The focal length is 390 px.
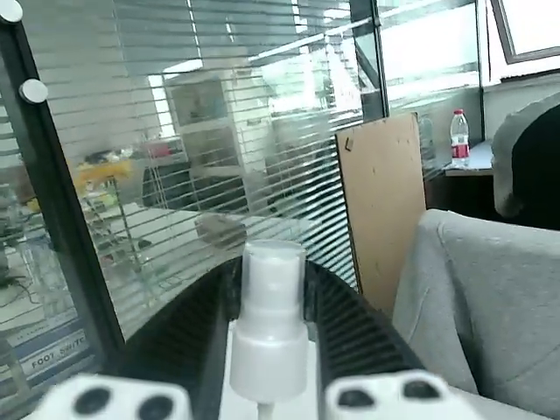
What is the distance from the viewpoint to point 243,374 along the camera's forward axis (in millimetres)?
126

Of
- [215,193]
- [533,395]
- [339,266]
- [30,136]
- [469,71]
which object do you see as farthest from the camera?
[469,71]

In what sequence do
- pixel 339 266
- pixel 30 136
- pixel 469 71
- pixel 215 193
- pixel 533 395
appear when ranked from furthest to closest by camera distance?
pixel 469 71 → pixel 339 266 → pixel 215 193 → pixel 30 136 → pixel 533 395

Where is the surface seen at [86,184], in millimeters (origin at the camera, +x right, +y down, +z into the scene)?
(-306, -40, 598)

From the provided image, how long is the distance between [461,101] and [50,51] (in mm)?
1278

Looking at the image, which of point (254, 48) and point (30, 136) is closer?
point (30, 136)

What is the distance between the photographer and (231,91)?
2.507ft

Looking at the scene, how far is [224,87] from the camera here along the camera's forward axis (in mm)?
754

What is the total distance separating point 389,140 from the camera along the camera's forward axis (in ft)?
3.535

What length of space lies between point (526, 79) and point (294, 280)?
161.3 cm

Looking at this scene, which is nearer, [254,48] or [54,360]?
[54,360]

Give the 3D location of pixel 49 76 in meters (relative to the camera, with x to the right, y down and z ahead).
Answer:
(-0.335, -0.187, 0.553)

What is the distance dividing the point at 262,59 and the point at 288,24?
0.115 meters

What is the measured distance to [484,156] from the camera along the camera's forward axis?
4.311 ft

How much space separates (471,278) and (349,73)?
2.357 feet

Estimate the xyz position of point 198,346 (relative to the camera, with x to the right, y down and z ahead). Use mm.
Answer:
(-21, 32, 93)

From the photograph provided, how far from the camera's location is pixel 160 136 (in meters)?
0.673

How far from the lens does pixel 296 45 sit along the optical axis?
0.871 metres

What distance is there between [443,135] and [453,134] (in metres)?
0.038

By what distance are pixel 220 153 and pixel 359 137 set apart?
389 mm

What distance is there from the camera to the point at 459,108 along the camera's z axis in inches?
54.69

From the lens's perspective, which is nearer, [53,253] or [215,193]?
[53,253]

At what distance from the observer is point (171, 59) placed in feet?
2.231
